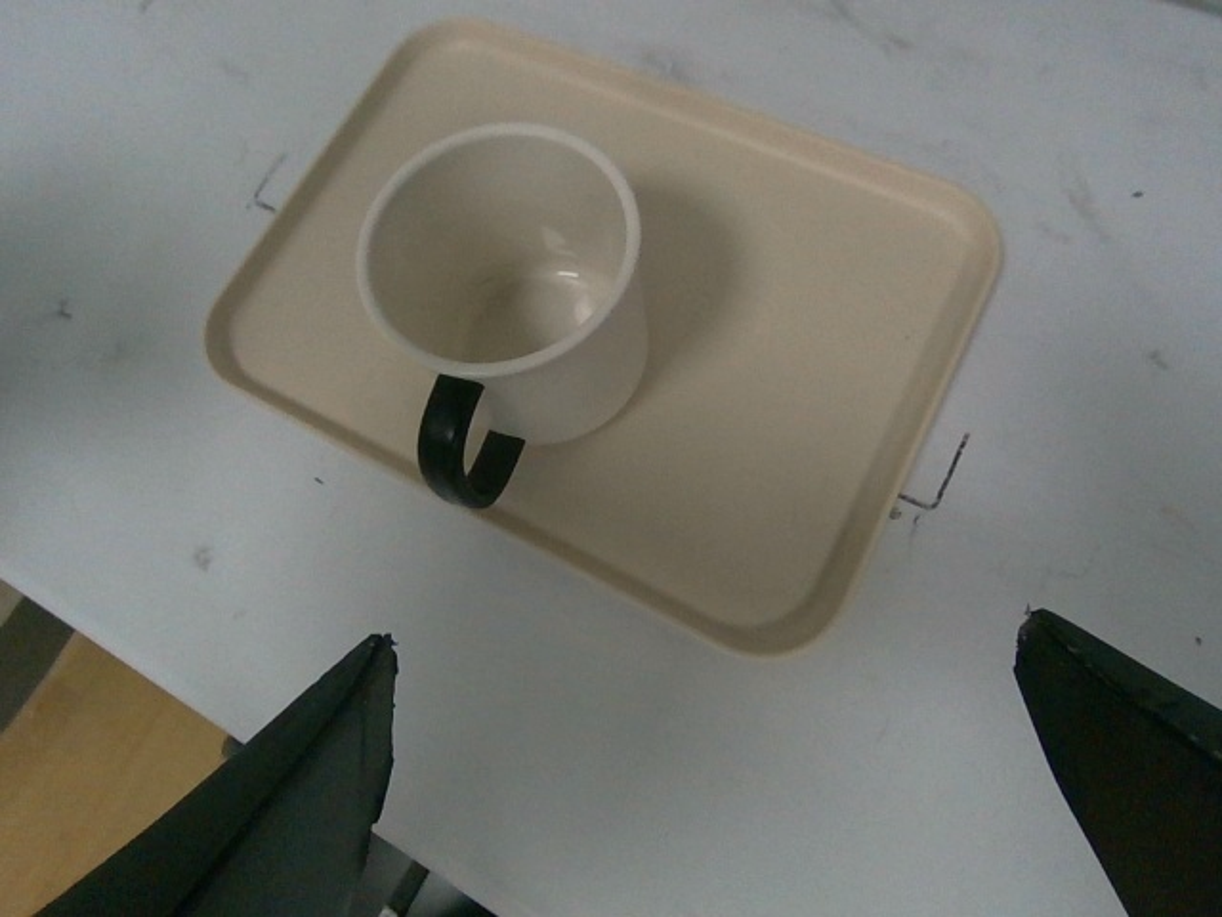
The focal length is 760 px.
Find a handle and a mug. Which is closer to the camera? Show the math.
Handle: pixel (472, 488), depth ≈ 27.6 cm
Mug: pixel (499, 249), depth ≈ 32.0 cm
Compare the depths: 27.6 < 32.0
Closer: handle
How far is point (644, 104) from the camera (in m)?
0.372
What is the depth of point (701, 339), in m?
0.331
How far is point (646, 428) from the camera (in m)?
0.320
